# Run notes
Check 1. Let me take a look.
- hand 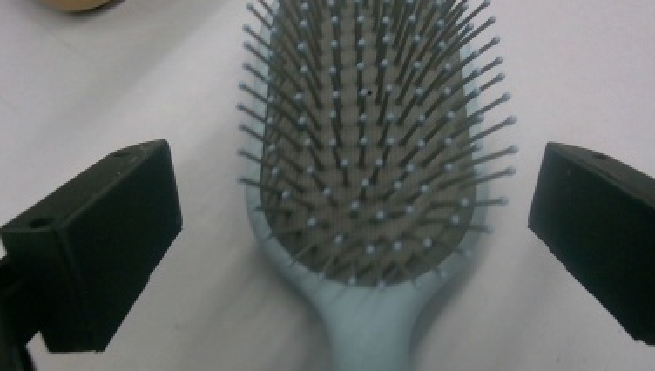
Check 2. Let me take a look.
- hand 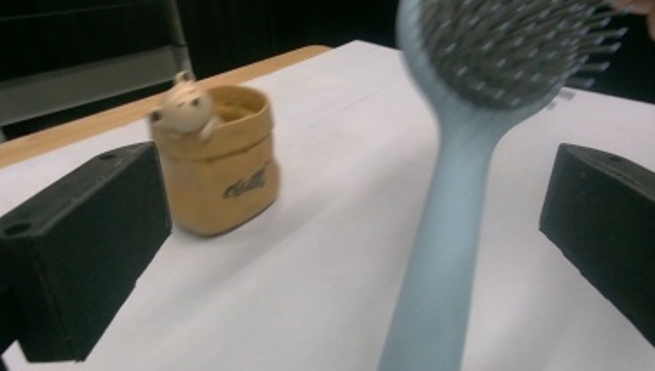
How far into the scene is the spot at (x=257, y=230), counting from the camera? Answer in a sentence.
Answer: From the viewpoint of this photo, the spot at (x=257, y=230) is 26.2 centimetres away.
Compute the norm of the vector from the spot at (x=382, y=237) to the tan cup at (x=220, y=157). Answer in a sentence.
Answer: Taking depth into account, the spot at (x=382, y=237) and the tan cup at (x=220, y=157) are 11.7 centimetres apart.
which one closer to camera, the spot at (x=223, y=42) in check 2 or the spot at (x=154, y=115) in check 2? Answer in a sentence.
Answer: For the spot at (x=223, y=42) in check 2 versus the spot at (x=154, y=115) in check 2, closer to the camera is the spot at (x=154, y=115) in check 2.
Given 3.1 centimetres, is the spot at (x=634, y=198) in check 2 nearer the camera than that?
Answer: No
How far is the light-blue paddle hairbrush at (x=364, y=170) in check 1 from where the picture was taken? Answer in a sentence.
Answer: In camera coordinates, the light-blue paddle hairbrush at (x=364, y=170) in check 1 has a depth of 8.7 centimetres.
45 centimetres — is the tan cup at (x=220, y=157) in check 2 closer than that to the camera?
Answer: Yes
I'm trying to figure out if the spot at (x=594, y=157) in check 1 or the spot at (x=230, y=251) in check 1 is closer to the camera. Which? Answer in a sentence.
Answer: In the comparison between the spot at (x=594, y=157) in check 1 and the spot at (x=230, y=251) in check 1, the closer to the camera is the spot at (x=594, y=157) in check 1.
